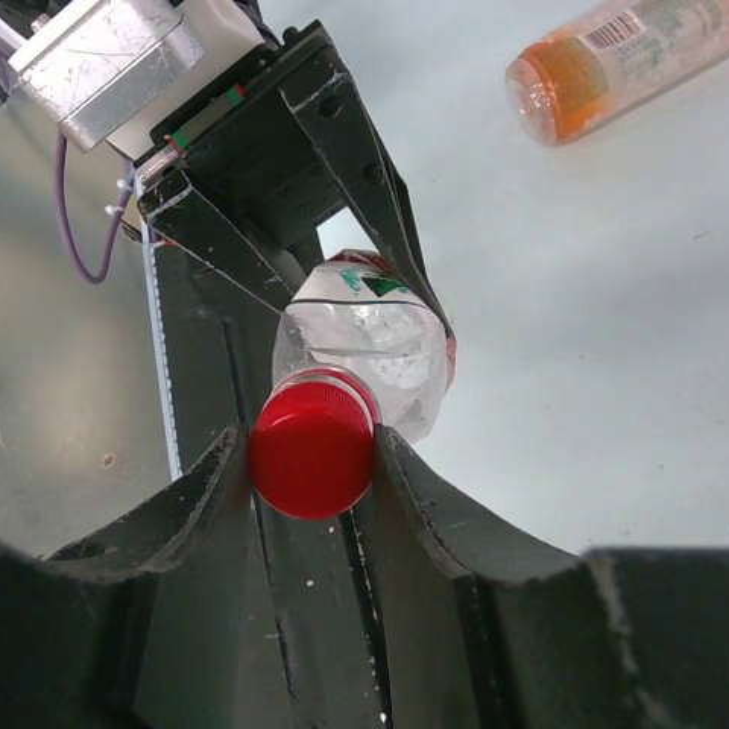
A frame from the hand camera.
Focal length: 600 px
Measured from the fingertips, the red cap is 0.5 in away.
